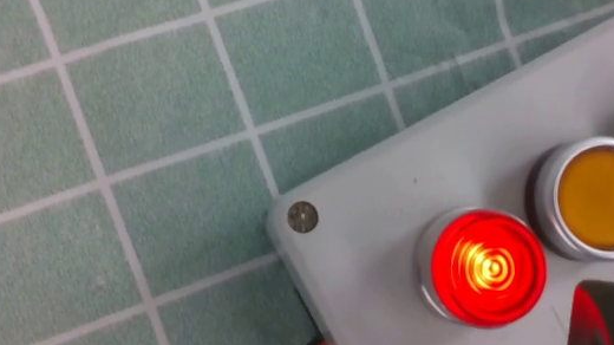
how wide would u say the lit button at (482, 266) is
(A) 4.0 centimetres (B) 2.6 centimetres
B

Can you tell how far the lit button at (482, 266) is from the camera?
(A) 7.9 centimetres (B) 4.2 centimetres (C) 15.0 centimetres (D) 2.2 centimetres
C

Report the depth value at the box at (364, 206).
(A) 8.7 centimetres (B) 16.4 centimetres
B

